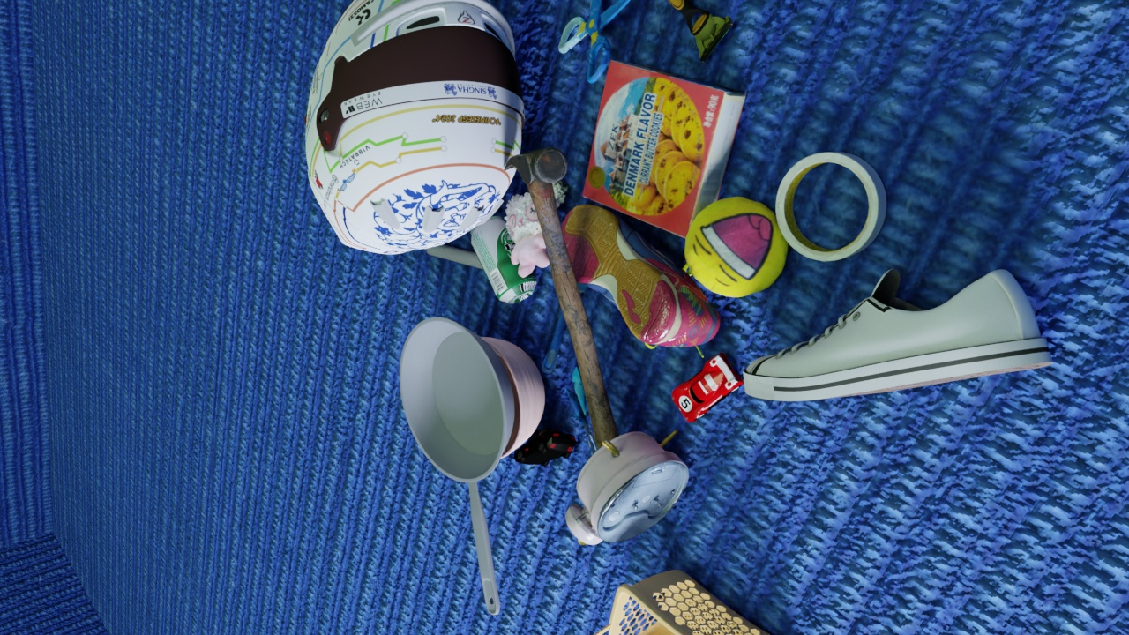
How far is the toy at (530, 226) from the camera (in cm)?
92.9
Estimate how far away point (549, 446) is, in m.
0.981
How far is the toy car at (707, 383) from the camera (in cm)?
82.4
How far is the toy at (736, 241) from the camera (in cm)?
75.0
